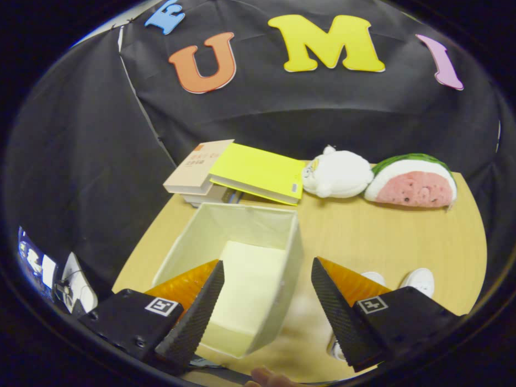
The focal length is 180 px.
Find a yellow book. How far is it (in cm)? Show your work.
Location: (254, 170)
Opposite edges: (216, 161), (301, 184)
Apparent size = √((301 - 216)² + (184 - 161)²) = 88 px
Physical size ≈ 26.7 cm
Distance = focal length · physical size / apparent size = 180 · 26.7 / 88 = 54.6 cm
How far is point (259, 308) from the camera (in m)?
0.281
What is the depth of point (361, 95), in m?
0.376
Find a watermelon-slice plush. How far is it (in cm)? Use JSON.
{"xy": [413, 181], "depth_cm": 31.7}
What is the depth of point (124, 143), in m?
0.596
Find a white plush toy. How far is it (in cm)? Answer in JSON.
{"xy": [337, 175], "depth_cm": 41.3}
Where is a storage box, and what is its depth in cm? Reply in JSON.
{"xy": [241, 234], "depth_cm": 39.7}
